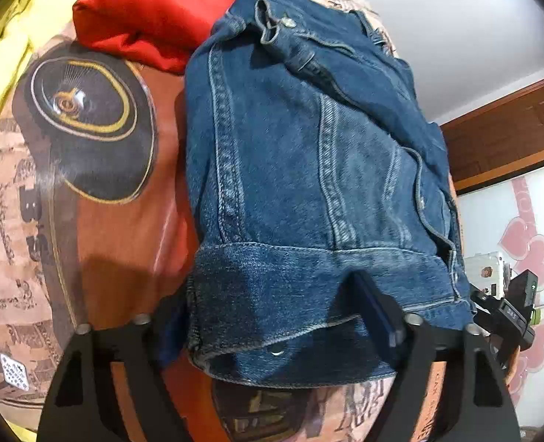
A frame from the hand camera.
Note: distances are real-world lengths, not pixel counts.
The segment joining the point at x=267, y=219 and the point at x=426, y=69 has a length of 200.5 centimeters.
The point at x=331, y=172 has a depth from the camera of 13.6 centimeters.
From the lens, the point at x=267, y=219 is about 11.5 centimeters away.
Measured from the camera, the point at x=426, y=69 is 116.9 centimeters away.
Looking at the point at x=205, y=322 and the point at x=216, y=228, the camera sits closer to the point at x=205, y=322.
